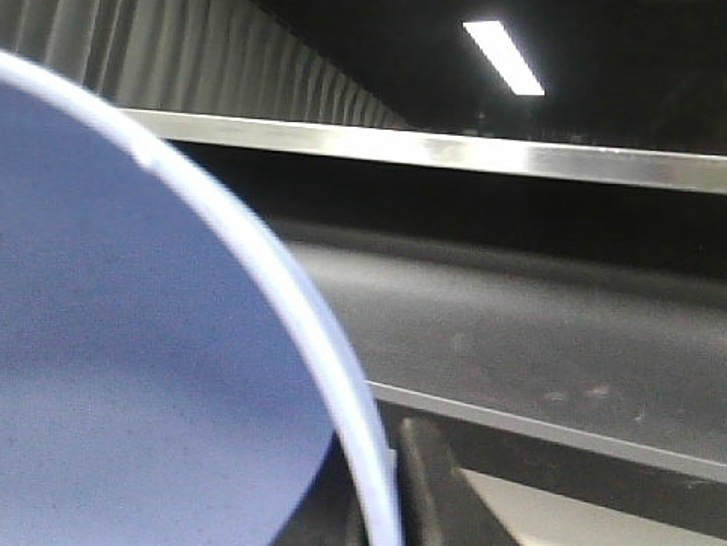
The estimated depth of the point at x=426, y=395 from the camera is 0.326 metres.
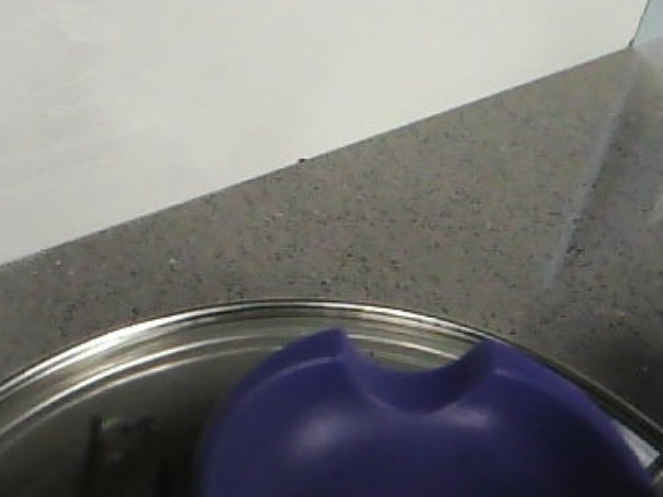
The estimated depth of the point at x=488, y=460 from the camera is 0.110 metres.
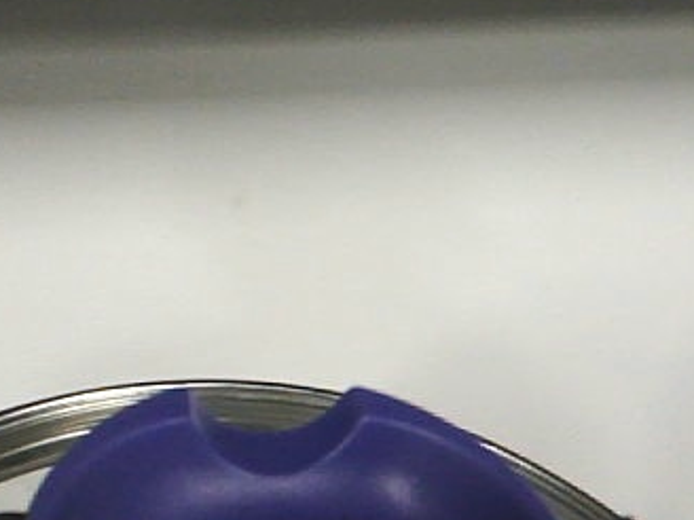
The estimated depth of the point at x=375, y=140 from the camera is 0.306 metres.
